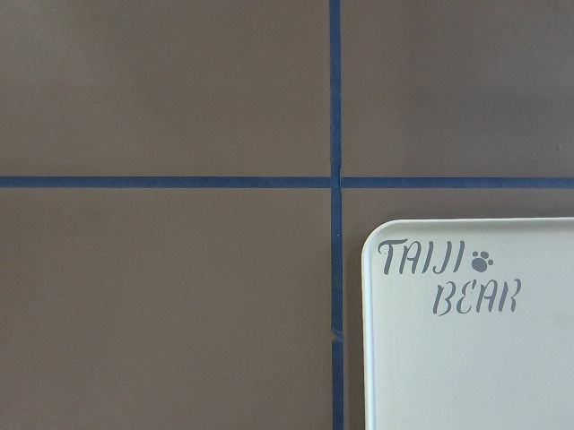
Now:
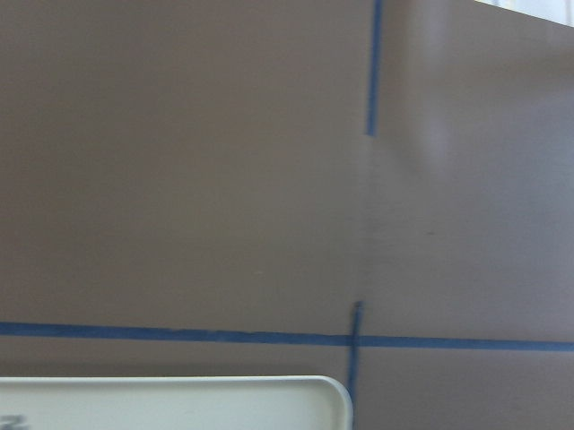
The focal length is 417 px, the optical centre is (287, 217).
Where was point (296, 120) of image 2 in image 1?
out of view
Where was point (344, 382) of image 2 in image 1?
out of view
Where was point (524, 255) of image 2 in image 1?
out of view
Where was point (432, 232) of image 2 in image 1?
out of view
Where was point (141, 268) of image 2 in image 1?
[549, 124]
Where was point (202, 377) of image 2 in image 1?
out of view
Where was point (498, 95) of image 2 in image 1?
out of view
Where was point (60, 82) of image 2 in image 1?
out of view
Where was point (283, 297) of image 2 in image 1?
out of view
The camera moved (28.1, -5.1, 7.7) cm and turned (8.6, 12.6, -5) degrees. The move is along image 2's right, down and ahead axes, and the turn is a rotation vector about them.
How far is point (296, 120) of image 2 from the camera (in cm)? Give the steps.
Match in image 1: out of view, so can't triangulate
Estimated depth ≈ 41.9 cm
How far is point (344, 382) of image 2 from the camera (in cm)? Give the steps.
Match in image 1: out of view, so can't triangulate
Estimated depth ≈ 38.8 cm
